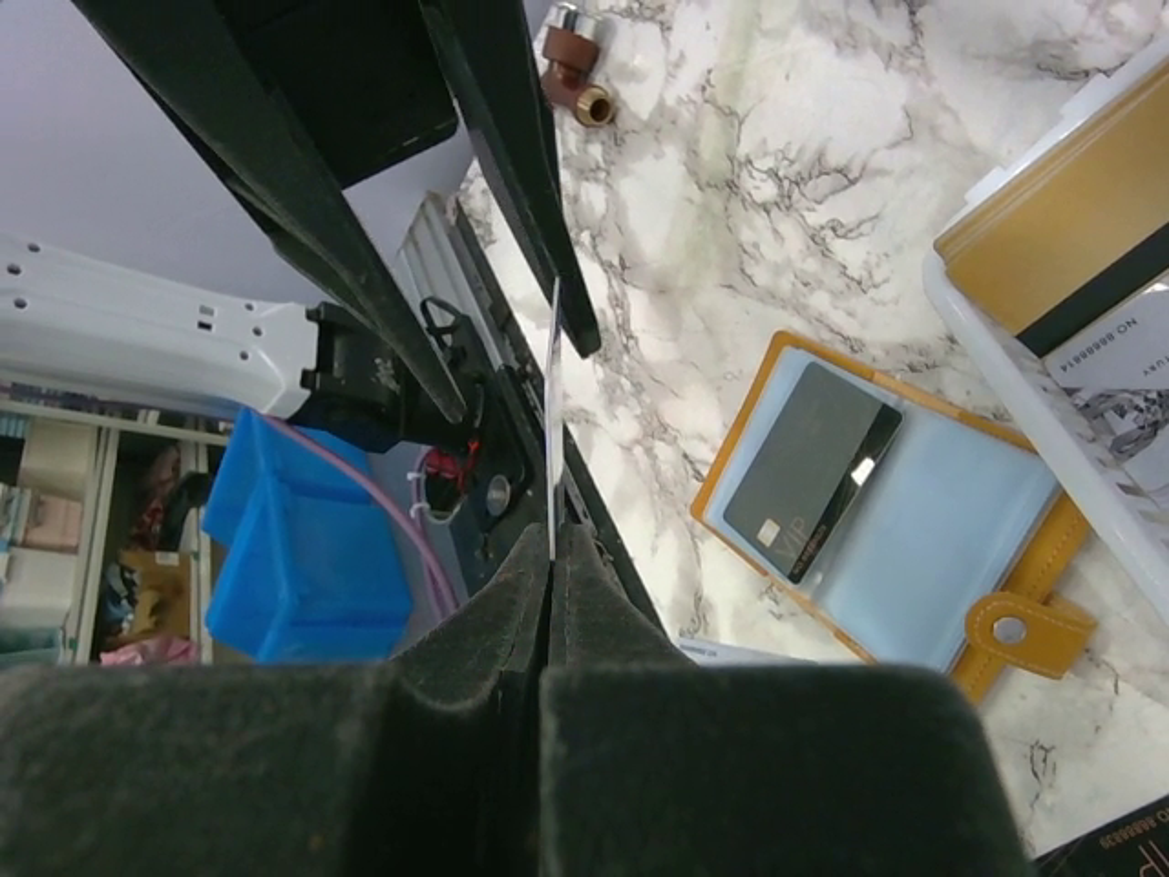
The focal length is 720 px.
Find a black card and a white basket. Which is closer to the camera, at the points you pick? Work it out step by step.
Black card: pixel (830, 437), depth ~ 30.6 cm
White basket: pixel (1126, 519), depth ~ 19.3 cm
Comparison: 19.3 < 30.6
Closer to the camera: white basket
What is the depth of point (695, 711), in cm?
3.2
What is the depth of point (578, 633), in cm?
8.6
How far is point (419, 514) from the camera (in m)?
0.627
